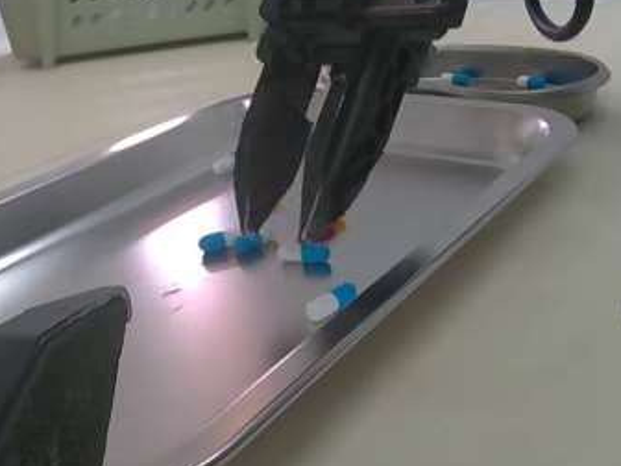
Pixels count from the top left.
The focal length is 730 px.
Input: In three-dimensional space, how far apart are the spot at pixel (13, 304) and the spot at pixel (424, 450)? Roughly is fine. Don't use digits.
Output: Eighteen centimetres.
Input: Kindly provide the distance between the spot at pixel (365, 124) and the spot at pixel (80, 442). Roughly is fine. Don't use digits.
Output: Seventeen centimetres.
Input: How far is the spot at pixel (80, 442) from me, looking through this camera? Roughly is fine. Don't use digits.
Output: Eight centimetres.
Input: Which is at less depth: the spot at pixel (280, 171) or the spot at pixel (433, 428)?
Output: The spot at pixel (433, 428).
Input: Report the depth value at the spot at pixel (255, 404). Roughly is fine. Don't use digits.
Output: Eighteen centimetres.
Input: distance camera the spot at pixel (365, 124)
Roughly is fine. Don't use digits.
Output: Twenty-four centimetres.
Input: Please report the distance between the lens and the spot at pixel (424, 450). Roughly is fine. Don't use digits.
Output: Eighteen centimetres.
